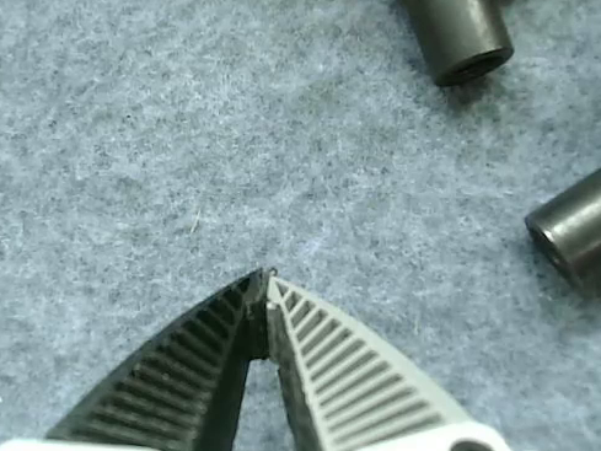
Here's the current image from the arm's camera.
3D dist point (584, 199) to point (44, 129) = 13.7 cm.
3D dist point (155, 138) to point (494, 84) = 8.6 cm.
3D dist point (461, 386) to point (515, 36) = 8.1 cm.
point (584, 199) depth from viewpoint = 10.9 cm.
